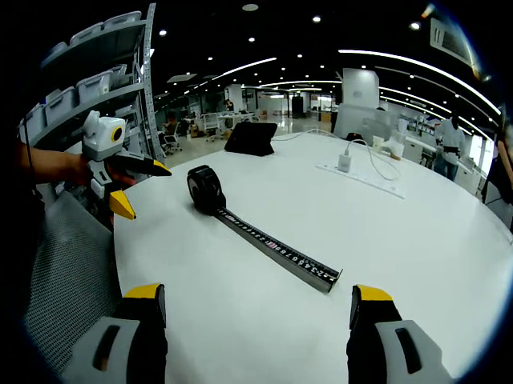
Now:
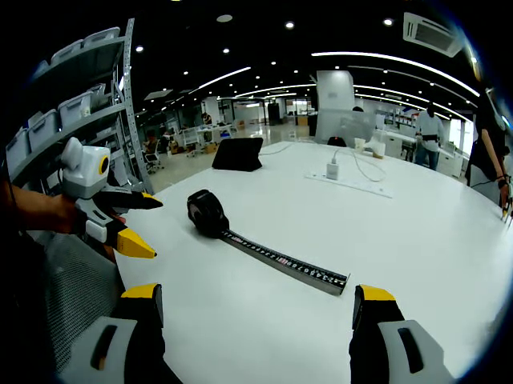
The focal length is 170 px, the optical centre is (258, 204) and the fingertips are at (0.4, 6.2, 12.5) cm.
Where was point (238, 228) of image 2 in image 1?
[235, 208]
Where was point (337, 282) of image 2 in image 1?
[326, 276]
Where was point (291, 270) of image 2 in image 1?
[279, 256]
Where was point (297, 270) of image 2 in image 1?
[285, 257]
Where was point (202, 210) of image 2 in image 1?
[199, 185]
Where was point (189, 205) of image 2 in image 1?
[188, 179]
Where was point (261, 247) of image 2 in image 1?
[253, 228]
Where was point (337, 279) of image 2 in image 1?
[327, 273]
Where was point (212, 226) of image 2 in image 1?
[208, 202]
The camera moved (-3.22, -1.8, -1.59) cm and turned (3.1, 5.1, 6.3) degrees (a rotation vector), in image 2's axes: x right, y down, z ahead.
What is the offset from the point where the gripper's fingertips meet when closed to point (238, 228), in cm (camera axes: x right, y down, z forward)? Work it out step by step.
Match in image 1: (235, 208)
Lens distortion: small
With the camera's turn undone = (235, 208) rotated by (-3.1, -5.1, -6.3) degrees = (220, 221)
Shift in x = 220 − 238 = -18 px
Pixels from centre = 220 − 258 = -38 px
Depth = (focal length × move right − pixels from centre × move ahead) ÷ shift = (170 × (-3.22) − (-38) × (-1.59)) ÷ (-18) = (-547.4 − 60.42) ÷ (-18) = -607.82 ÷ (-18) = 33.8 cm
Right of the camera ≈ -4.1 cm
Down from the camera ≈ 4.9 cm
Offset = (right, down, depth) − fingertips = (-4.1, 4.9, 33.8) − (0.4, 6.2, 12.5) = (-4.5, -1.3, 21.3) cm
Between the fingers? no
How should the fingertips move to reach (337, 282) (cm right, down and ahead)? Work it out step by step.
Match in image 1: (326, 276)
Lens distortion: too large to triangulate
Depth ≈ 19.4 cm
Right of the camera ≈ 10.5 cm
Down from the camera ≈ 10.5 cm
Offset = (right, down, depth) − fingertips = (10.5, 10.5, 19.4) − (0.4, 6.2, 12.5) = (10.1, 4.3, 6.9) cm
Between the fingers? no
